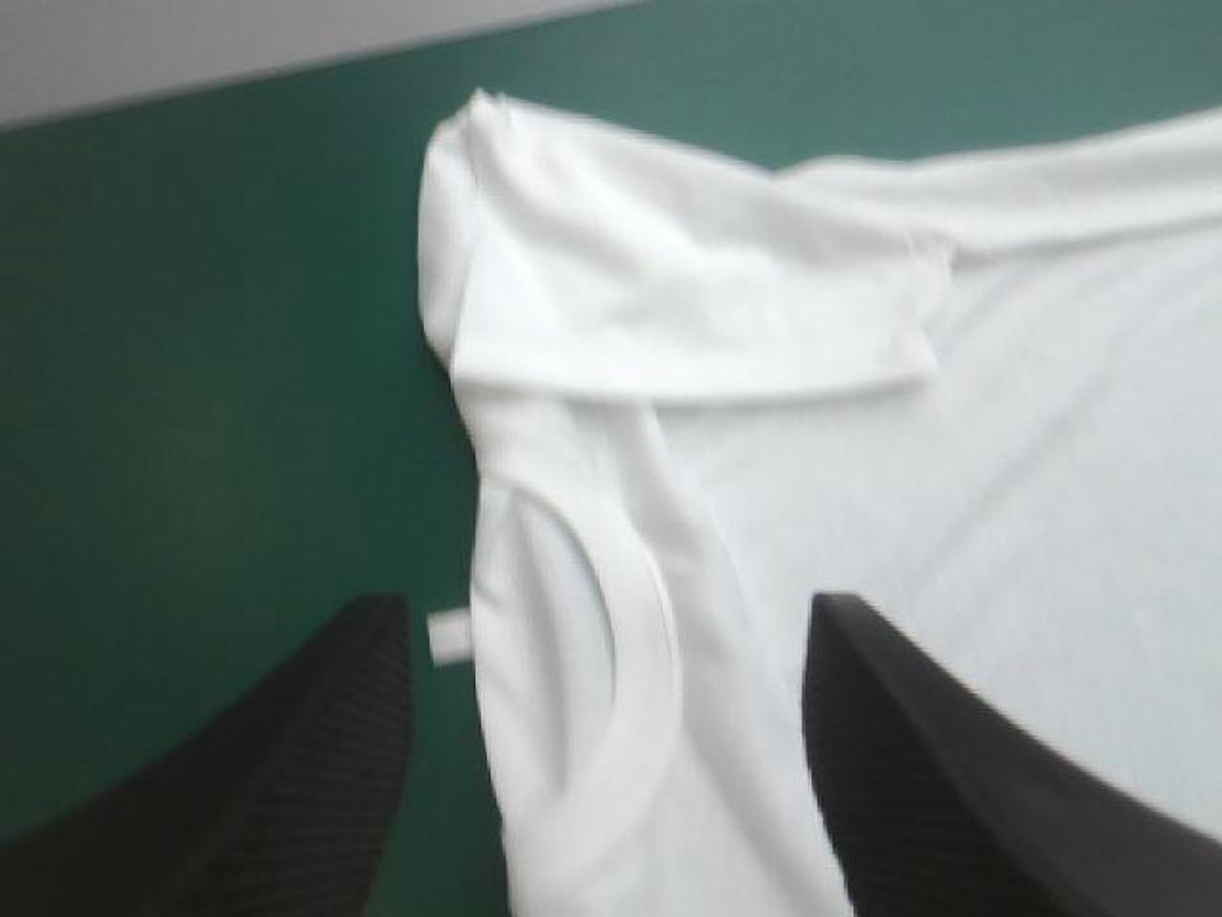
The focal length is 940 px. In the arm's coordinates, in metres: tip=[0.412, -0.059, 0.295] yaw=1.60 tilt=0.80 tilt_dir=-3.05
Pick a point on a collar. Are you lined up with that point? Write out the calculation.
Collar: at (621, 709)
Where the gripper would land, going straight down: (655, 777)
Offset right in the image ≈ -0.011 m
Offset up in the image ≈ 0.021 m
Image right, in the arm's axes = (cos(yaw), sin(yaw)) = (cos(1.60), sin(1.60)) = (-0.029, 1.000)
Image up, in the arm's axes = (-sin(yaw), cos(yaw)) = (-1.000, -0.029)
Move = offset right × image right + offset up × image up = -0.011 × (-0.029, 1.000) + 0.021 × (-1.000, -0.029) = (-0.021, -0.012) m
New position = tip + move = (0.412, -0.059) + (-0.021, -0.012) = (0.391, -0.071) m
Length of the move = √((-0.021)² + (-0.012)²) = 0.024 m
Lined up (within 0.02 m)? 0.024 ≥ 0.02, so no
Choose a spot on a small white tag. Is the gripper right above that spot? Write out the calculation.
Small white tag: at (449, 637)
Where the gripper would land, going straight down: (655, 777)
Offset right in the image ≈ -0.073 m
Offset up in the image ≈ 0.049 m
Image right, in the arm's axes = (cos(yaw), sin(yaw)) = (cos(1.60), sin(1.60)) = (-0.029, 1.000)
Image up, in the arm's axes = (-sin(yaw), cos(yaw)) = (-1.000, -0.029)
Move = offset right × image right + offset up × image up = -0.073 × (-0.029, 1.000) + 0.049 × (-1.000, -0.029) = (-0.047, -0.074) m
New position = tip + move = (0.412, -0.059) + (-0.047, -0.074) = (0.365, -0.133) m
Length of the move = √((-0.047)² + (-0.074)²) = 0.088 m
Lined up (within 0.02 m)? 0.088 ≥ 0.02, so no
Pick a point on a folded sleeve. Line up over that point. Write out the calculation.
Folded sleeve: at (669, 268)
Where the gripper would land, going straight down: (655, 777)
Offset right in the image ≈ 0.014 m
Offset up in the image ≈ 0.187 m
Image right, in the arm's axes = (cos(yaw), sin(yaw)) = (cos(1.60), sin(1.60)) = (-0.029, 1.000)
Image up, in the arm's axes = (-sin(yaw), cos(yaw)) = (-1.000, -0.029)
Move = offset right × image right + offset up × image up = 0.014 × (-0.029, 1.000) + 0.187 × (-1.000, -0.029) = (-0.187, 0.009) m
New position = tip + move = (0.412, -0.059) + (-0.187, 0.009) = (0.225, -0.050) m
Length of the move = √((-0.187)² + 0.009²) = 0.187 m
Lined up to begin with (within 0.02 m)? 0.187 ≥ 0.02, so no
